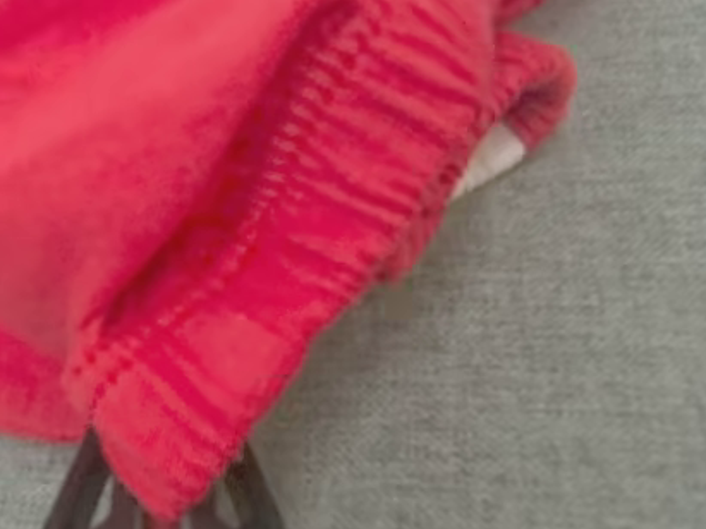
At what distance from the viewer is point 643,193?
0.403ft

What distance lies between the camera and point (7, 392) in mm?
107

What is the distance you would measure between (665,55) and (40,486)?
0.363 ft

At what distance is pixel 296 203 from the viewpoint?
9.1 cm

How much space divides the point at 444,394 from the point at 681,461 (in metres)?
0.026

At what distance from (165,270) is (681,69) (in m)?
0.088

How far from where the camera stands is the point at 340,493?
0.099 meters

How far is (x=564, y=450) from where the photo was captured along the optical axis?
0.101 metres

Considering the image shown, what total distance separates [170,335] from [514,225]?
55 mm

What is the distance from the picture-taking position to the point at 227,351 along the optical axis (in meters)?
0.085

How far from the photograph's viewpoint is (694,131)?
5.08 inches

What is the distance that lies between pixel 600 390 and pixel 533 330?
0.011 meters

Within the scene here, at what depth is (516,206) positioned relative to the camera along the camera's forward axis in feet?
0.404

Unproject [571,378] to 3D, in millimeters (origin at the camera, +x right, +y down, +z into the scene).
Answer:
(25, 14, 107)

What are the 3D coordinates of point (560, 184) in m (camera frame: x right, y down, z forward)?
(0.028, -0.011, 0.125)

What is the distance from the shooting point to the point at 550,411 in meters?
0.104

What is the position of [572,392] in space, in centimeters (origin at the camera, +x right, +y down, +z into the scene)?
(2.5, 1.5, 10.6)
